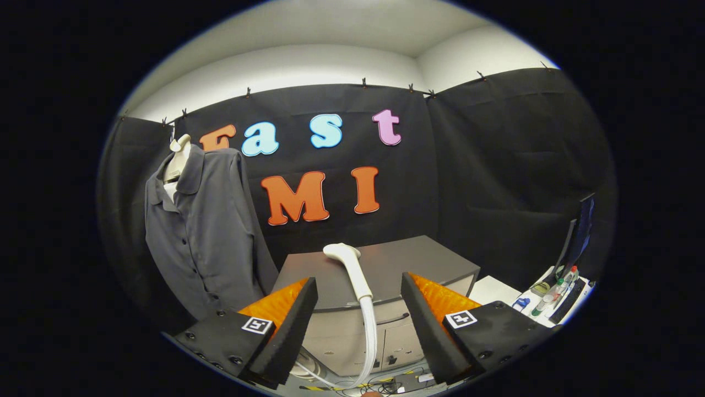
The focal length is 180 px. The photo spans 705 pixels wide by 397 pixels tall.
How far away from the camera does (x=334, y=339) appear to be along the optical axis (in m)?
0.374

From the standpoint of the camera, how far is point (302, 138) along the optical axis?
1044 millimetres

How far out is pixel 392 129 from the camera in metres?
1.213

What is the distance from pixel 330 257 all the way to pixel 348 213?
0.643 m

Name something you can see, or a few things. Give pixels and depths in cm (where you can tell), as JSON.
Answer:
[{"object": "monitor", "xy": [578, 237]}, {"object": "cabinet", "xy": [423, 265], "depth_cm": 50.0}, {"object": "pale mannequin torso", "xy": [177, 156]}, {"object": "floor", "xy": [385, 374]}, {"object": "dark grey button-up shirt", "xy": [203, 231], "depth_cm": 35.5}, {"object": "white table", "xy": [495, 289], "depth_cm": 71.3}]

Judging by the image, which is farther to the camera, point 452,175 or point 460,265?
point 452,175

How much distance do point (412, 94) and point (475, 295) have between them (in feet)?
5.882

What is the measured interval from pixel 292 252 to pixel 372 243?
1.872 feet

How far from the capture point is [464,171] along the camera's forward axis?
111.3 centimetres

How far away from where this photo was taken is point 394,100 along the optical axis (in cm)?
119.3

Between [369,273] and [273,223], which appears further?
[273,223]

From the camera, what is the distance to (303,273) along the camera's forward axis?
48.9cm

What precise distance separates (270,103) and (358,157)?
2.584 feet

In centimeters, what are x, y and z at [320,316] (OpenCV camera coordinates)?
(-8.5, 29.6, 34.1)

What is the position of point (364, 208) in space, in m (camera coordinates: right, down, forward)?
(0.053, 0.018, 1.244)

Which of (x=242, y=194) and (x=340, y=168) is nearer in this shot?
(x=242, y=194)

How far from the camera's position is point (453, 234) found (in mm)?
1269

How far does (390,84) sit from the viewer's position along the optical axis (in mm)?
1548
